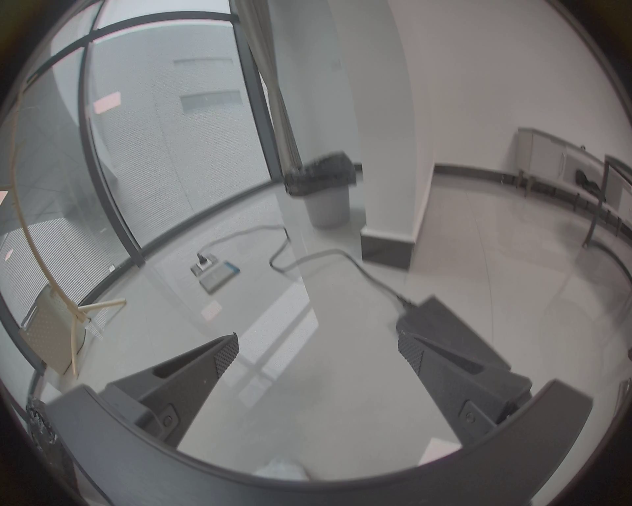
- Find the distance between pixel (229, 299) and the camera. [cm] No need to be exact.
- Somewhere near 46 cm.
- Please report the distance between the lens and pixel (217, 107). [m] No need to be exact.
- Close to 1.09 m.
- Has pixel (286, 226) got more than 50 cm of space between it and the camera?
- yep
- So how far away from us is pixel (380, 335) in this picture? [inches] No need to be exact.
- 12 in.
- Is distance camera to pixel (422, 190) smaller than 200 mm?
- nope
